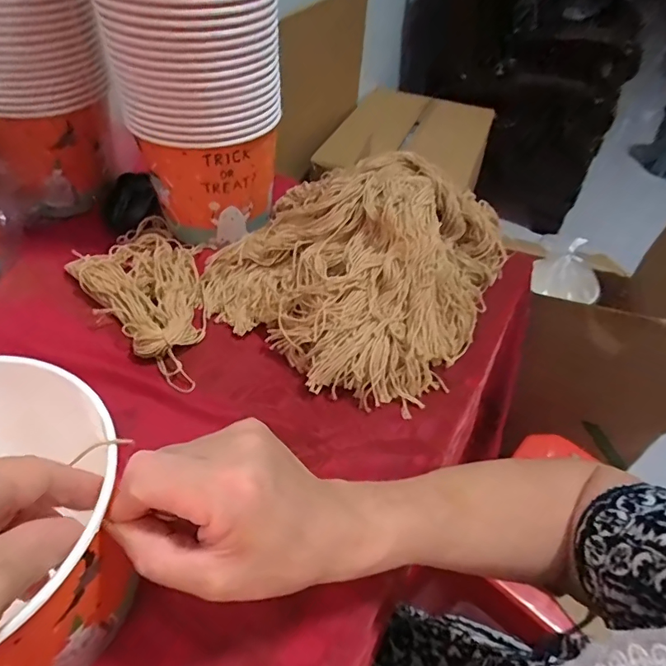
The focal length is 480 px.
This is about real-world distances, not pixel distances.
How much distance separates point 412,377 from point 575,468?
14.5 cm

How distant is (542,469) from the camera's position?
0.35m

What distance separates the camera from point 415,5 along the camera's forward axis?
190.4 centimetres

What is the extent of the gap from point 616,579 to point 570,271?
945mm

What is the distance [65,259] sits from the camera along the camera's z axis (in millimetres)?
552

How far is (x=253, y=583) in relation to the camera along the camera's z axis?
8.62 inches

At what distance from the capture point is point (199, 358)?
1.533 ft

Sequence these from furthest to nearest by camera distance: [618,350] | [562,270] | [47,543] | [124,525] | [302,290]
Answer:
[562,270] > [618,350] > [302,290] > [124,525] > [47,543]

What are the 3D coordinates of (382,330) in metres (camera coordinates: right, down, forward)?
(0.045, -0.003, 0.435)

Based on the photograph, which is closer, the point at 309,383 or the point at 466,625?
the point at 309,383

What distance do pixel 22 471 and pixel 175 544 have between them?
71 millimetres

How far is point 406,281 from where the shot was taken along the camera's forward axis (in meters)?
0.44

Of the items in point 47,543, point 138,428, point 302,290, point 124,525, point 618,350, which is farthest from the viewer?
point 618,350

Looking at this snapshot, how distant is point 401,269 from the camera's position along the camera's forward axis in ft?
1.45

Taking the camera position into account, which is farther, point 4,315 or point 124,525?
point 4,315

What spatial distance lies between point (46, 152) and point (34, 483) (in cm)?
50.3

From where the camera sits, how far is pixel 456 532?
0.29 meters

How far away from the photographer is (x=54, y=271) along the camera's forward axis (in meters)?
0.54

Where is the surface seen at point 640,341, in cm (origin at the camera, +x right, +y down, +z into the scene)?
(46.4, 1.3, 73.1)

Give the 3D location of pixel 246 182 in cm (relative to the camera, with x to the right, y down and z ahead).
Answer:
(-9.5, -16.6, 53.5)

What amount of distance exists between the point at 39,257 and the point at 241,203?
23.8 centimetres

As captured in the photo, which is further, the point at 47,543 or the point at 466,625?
the point at 466,625

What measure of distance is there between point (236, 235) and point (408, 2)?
1.85 metres
